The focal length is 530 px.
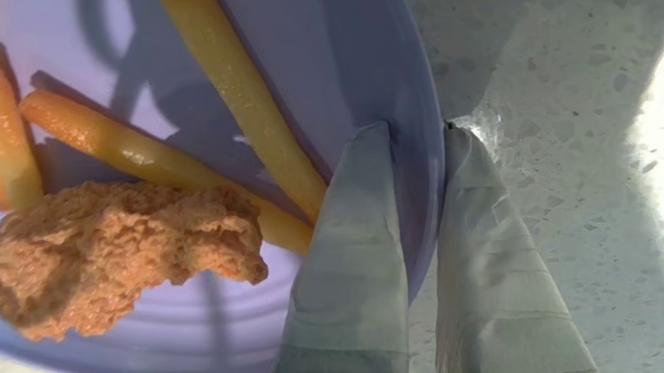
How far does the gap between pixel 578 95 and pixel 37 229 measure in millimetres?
153

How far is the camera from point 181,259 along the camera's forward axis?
0.154m

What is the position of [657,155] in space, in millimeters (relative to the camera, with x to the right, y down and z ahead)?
(82, -8, 128)

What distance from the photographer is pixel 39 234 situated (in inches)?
6.20

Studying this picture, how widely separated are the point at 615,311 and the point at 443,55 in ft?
0.353

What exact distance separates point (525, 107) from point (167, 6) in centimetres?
9.0

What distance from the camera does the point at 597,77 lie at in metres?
0.118

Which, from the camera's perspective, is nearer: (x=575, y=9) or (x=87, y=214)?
(x=575, y=9)

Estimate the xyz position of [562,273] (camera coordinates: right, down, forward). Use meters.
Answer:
(0.071, 0.027, 0.160)

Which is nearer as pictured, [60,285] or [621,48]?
[621,48]

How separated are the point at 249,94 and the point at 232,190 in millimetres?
32

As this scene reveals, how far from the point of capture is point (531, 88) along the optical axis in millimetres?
123

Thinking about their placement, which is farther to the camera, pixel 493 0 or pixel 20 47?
pixel 20 47

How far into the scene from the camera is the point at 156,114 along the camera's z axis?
0.156m

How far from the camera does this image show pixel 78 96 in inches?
6.20

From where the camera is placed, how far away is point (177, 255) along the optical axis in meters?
0.154

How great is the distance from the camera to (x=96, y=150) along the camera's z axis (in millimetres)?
160

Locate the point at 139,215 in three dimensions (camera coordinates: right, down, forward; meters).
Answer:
(-0.054, 0.008, 0.153)

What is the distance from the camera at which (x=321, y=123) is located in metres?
0.143

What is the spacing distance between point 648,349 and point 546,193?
3.27 inches

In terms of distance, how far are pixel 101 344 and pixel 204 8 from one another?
14.8 cm
